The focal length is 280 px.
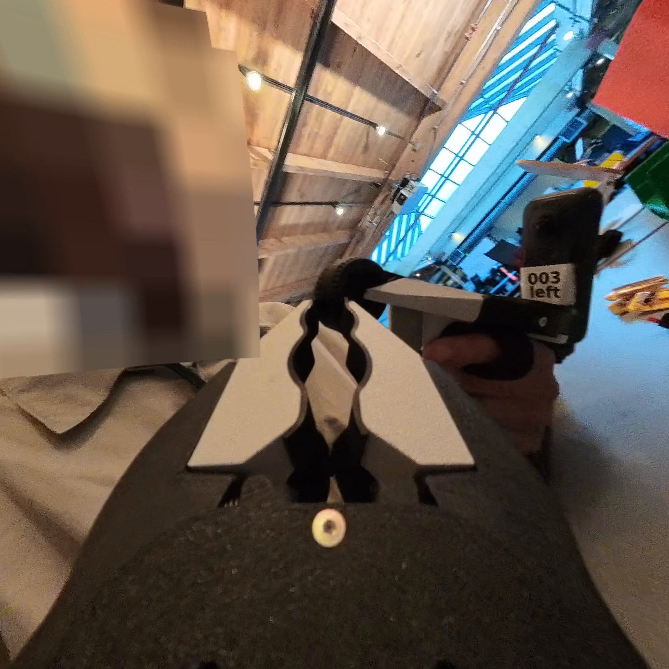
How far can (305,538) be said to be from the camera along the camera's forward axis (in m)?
0.048

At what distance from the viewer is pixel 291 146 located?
328.4 centimetres

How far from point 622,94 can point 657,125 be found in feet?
0.378

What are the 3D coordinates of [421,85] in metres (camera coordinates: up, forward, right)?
(3.193, 3.599, 1.119)

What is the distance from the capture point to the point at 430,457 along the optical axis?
0.065 metres

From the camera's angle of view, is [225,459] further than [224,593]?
Yes

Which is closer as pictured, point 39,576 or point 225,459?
point 225,459

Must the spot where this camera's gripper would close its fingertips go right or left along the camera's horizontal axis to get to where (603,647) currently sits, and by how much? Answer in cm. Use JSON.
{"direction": "right", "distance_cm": 3.9}

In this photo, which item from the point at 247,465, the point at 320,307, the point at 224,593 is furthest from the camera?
the point at 320,307

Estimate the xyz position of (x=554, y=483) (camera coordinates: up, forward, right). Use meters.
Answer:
(-0.106, 0.199, 0.156)

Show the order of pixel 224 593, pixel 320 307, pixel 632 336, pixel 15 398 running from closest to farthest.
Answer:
pixel 224 593, pixel 320 307, pixel 15 398, pixel 632 336

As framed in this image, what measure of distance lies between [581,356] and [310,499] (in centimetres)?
33.8

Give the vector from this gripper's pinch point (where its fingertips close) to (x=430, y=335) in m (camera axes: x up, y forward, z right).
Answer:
(-0.015, 0.013, 0.057)

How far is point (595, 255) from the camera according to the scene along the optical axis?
0.643 ft

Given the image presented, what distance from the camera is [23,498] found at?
19.4 cm

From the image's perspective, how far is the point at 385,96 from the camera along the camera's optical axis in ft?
12.074

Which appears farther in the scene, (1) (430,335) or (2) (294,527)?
(1) (430,335)

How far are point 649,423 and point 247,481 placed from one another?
25.5 cm

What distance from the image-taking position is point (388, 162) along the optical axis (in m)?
4.823

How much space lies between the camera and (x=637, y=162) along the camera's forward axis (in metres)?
2.078

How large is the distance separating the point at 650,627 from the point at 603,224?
3.901 feet

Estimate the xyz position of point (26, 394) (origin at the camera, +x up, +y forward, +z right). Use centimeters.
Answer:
(-5.3, 24.7, -27.1)

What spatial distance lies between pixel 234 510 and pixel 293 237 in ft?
15.987

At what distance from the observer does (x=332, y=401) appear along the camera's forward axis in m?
0.328

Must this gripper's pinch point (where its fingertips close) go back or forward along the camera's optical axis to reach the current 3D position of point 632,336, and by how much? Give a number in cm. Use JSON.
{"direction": "forward", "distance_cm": 12.6}

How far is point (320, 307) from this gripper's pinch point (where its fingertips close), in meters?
0.011

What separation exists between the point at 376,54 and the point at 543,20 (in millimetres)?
3962
